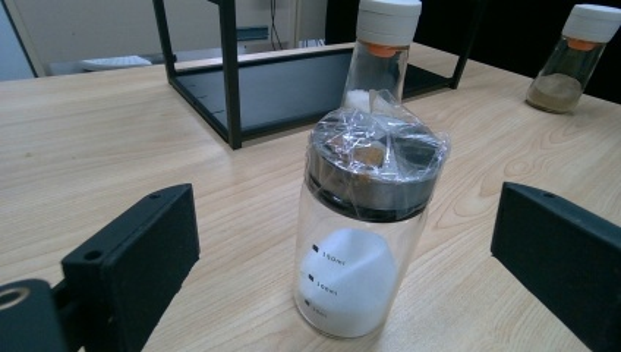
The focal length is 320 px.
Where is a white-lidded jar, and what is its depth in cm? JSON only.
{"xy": [557, 87], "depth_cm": 43.8}
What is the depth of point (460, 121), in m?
0.414
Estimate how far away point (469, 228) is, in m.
0.246
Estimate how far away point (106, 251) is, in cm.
5.9
